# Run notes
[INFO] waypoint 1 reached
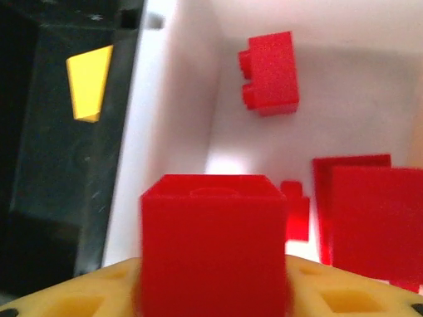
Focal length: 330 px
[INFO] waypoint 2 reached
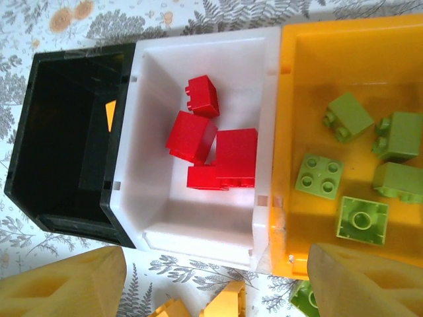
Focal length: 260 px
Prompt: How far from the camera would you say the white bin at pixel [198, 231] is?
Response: Roughly 8.8 in from the viewpoint.

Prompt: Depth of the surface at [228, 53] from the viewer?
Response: Its depth is about 8.0 in.

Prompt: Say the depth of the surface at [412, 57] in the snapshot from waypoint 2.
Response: It's about 7.0 in away.

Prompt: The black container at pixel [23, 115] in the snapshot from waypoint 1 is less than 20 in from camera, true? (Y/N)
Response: Y

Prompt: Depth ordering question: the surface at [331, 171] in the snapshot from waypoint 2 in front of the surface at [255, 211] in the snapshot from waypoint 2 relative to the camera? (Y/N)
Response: N

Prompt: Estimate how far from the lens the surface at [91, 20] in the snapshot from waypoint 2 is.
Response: Approximately 13.8 in.

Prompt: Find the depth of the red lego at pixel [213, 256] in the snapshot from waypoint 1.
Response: Around 2.7 in.

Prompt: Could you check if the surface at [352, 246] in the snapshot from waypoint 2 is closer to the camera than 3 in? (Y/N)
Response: N

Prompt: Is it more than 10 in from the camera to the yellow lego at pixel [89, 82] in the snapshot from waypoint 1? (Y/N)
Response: N

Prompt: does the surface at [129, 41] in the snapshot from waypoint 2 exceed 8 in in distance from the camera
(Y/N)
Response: Y

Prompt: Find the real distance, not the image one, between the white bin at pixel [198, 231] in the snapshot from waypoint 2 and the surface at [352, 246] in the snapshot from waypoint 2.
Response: Close to 5.0 in.

